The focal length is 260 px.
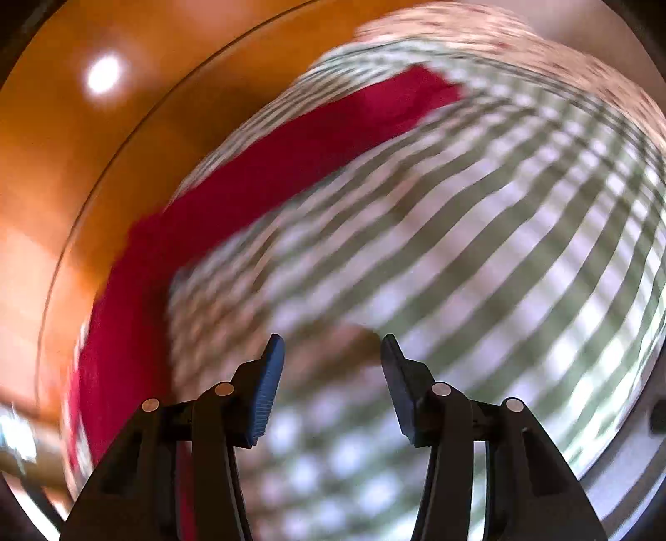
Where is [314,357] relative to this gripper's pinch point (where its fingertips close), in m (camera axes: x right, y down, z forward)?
(-0.013, 0.007, 0.009)

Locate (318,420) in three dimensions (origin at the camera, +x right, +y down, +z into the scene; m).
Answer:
(-0.009, 0.074, 0.120)

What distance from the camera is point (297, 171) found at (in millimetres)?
221

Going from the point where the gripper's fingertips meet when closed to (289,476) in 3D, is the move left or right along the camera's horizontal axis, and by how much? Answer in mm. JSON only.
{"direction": "left", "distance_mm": 26}

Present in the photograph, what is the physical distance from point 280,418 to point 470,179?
0.190 m

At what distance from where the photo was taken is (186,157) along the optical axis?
40.3 centimetres

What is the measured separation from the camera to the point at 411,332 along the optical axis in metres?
0.123

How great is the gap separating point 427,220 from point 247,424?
5.48 inches

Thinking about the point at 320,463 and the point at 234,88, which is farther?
the point at 234,88

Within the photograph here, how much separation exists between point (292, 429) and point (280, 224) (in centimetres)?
15.0

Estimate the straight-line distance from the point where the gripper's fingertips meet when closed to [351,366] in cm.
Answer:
1.1

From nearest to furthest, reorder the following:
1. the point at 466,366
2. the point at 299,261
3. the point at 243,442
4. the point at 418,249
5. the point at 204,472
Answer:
the point at 204,472 → the point at 243,442 → the point at 466,366 → the point at 418,249 → the point at 299,261

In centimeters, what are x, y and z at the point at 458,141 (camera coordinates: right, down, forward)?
(9.6, -10.7, 16.4)

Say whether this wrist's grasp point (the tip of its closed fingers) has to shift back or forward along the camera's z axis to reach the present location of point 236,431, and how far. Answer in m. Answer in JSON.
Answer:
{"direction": "back", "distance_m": 0.064}

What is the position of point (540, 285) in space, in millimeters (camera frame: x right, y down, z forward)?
(105, 4, 102)

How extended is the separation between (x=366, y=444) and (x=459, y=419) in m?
0.061

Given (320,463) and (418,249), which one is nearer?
(320,463)

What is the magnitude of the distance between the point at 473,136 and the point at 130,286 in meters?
0.416

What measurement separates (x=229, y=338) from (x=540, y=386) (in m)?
0.191

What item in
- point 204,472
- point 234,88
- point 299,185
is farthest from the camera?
point 234,88

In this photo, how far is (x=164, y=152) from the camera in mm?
372

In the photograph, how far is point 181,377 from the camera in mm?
176

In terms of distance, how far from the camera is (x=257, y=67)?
0.341m

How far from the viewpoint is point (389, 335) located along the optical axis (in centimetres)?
11.5

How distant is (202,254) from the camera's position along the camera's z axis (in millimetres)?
240

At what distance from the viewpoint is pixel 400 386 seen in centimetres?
8.7

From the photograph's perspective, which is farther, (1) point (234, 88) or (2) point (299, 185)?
(1) point (234, 88)
